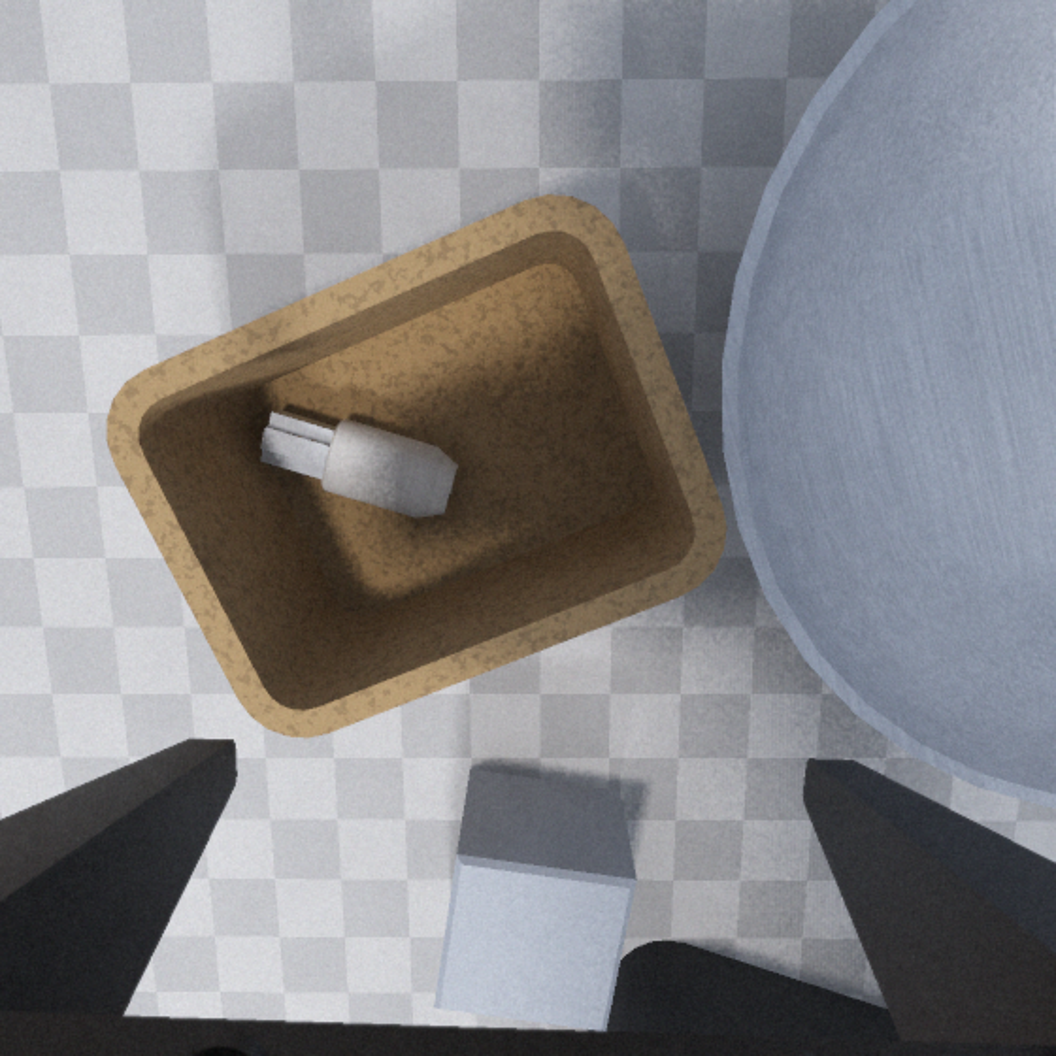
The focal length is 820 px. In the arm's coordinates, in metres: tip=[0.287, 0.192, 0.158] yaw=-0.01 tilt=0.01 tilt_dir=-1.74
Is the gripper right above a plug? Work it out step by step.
Plug: at (363, 462)
Spot straight below the gripper: (527, 573)
Error right in the picture ~ -0.037 m
Error up in the picture ~ 0.029 m
Picture right, in the arm's axes = (cos(yaw), sin(yaw)) = (cos(-0.01), sin(-0.01)) = (1.000, -0.010)
Picture up, in the arm's axes = (-sin(yaw), cos(yaw)) = (0.010, 1.000)
Move = error right * picture right + error up * picture up = -0.037 * (1.000, -0.010) + 0.029 * (0.010, 1.000) = (-0.037, 0.029) m
Goal = tip + move = (0.287, 0.192) + (-0.037, 0.029) = (0.250, 0.221) m
Distance to move = sqrt((-0.037)**2 + 0.029**2) = 0.047 m
Lined up (within 0.02 m)? 0.047 >= 0.02, so no
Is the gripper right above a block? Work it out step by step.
Block: at (538, 902)
Spot straight below the gripper: (527, 573)
Error right in the picture ~ 0.006 m
Error up in the picture ~ -0.064 m
Picture right, in the arm's axes = (cos(yaw), sin(yaw)) = (cos(-0.01), sin(-0.01)) = (1.000, -0.010)
Picture up, in the arm's axes = (-sin(yaw), cos(yaw)) = (0.010, 1.000)
Move = error right * picture right + error up * picture up = 0.006 * (1.000, -0.010) + (-0.064) * (0.010, 1.000) = (0.005, -0.064) m
Goal = tip + move = (0.287, 0.192) + (0.005, -0.064) = (0.292, 0.128) m
Distance to move = sqrt(0.005**2 + (-0.064)**2) = 0.064 m
Lined up (within 0.02 m)? 0.064 >= 0.02, so no
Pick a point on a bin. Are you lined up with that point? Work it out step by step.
Bin: at (462, 385)
Spot straight below the gripper: (527, 573)
Error right in the picture ~ -0.016 m
Error up in the picture ~ 0.046 m
Picture right, in the arm's axes = (cos(yaw), sin(yaw)) = (cos(-0.01), sin(-0.01)) = (1.000, -0.010)
Picture up, in the arm's axes = (-sin(yaw), cos(yaw)) = (0.010, 1.000)
Move = error right * picture right + error up * picture up = -0.016 * (1.000, -0.010) + 0.046 * (0.010, 1.000) = (-0.016, 0.046) m
Goal = tip + move = (0.287, 0.192) + (-0.016, 0.046) = (0.271, 0.238) m
Distance to move = sqrt((-0.016)**2 + 0.046**2) = 0.049 m
Lined up (within 0.02 m)? 0.049 >= 0.02, so no
